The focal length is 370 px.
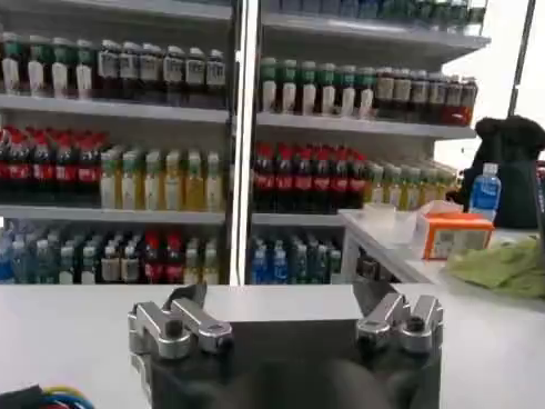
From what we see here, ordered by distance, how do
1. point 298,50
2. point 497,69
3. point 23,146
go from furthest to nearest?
point 497,69
point 298,50
point 23,146

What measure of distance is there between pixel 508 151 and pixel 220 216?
38.86 inches

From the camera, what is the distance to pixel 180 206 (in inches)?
52.04

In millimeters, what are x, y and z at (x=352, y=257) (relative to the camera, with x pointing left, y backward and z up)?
(-268, -1231, -177)

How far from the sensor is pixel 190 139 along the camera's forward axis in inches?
64.00

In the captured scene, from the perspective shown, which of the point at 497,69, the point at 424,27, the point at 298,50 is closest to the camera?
the point at 424,27

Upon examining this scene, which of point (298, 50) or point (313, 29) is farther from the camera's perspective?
point (298, 50)

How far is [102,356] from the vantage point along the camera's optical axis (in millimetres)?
401

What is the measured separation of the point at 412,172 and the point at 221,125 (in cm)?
83.3

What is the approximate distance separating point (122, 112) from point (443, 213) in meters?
1.026

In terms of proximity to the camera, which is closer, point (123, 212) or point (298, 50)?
point (123, 212)

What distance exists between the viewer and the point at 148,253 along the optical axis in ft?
4.349

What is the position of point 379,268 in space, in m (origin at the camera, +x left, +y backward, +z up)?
(-0.425, -1.460, -0.255)

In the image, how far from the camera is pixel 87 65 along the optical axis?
1.225 metres

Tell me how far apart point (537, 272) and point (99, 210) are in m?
1.230

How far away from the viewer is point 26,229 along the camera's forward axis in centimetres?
143.5

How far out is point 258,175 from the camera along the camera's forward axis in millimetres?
1340

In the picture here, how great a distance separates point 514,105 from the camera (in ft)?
4.331

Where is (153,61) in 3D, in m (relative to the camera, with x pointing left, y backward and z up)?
(0.403, -1.251, 0.483)

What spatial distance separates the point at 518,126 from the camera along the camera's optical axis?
1.230m

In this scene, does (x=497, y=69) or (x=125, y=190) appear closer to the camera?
(x=125, y=190)

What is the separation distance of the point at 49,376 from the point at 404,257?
68.6 cm

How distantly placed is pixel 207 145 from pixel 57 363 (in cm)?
133.6
